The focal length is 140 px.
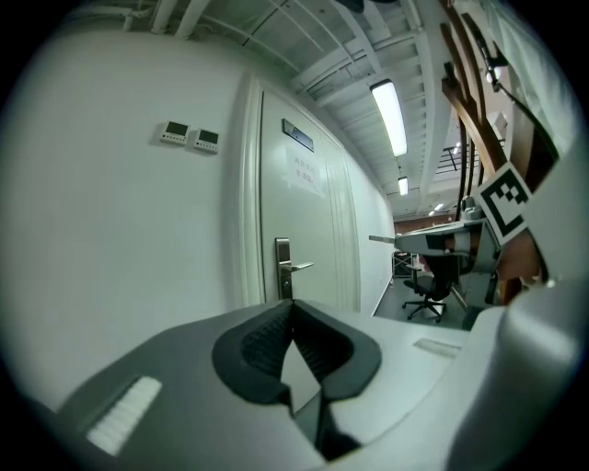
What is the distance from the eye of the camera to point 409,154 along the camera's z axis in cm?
184.4

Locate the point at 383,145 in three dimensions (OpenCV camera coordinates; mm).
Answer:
(1395, -1399, 1735)

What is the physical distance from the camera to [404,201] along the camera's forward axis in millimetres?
3689

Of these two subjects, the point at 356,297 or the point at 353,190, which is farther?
the point at 353,190

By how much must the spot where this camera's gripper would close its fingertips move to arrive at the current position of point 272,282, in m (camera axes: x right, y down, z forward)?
(-0.090, 0.132, 0.405)

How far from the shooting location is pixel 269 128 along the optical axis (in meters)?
0.579

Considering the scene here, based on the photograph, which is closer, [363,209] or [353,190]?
[353,190]

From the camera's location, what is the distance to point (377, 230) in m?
2.017

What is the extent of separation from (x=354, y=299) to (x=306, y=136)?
131.8cm

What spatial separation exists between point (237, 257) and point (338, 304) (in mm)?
782

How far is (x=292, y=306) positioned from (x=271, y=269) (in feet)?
1.436

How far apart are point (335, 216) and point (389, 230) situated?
313.6 centimetres

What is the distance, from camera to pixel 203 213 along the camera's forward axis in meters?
0.366

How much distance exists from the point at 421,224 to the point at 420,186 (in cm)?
173.9

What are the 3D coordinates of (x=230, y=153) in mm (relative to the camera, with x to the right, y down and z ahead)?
(-230, -297, 435)

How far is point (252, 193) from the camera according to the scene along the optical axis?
480mm

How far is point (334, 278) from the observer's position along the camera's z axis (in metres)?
0.859

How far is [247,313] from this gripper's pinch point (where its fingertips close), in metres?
0.049

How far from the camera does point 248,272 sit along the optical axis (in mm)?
433

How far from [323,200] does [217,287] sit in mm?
740

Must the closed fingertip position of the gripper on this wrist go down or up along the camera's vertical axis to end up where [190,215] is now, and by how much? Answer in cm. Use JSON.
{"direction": "up", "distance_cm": 10.8}

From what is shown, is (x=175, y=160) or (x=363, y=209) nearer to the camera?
(x=175, y=160)

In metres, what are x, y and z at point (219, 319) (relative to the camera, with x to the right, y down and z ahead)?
(-0.044, 0.050, 0.069)

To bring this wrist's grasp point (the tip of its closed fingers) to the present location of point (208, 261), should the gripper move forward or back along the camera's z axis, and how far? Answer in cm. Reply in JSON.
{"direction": "forward", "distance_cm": 25.1}

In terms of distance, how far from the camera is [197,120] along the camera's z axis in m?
0.342

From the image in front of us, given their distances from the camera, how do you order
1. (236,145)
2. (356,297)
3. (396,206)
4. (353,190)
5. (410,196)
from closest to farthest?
1. (236,145)
2. (356,297)
3. (353,190)
4. (410,196)
5. (396,206)

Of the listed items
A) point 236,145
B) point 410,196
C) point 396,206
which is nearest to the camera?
point 236,145
